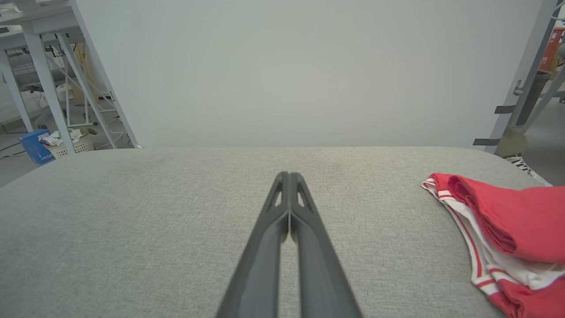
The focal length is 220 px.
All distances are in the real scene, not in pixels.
**Question:** Measure point (193, 223) to point (471, 224), straight line. No need to be exact.
**Answer:** It comes to 32 cm.

**Question:** What's the range from the camera to point (127, 31)? No need to be exact.
**Answer:** Estimated at 63 cm.

**Question:** Tell me the distance from the viewpoint to point (193, 223). No need to be exact.
**Answer:** About 29 cm.

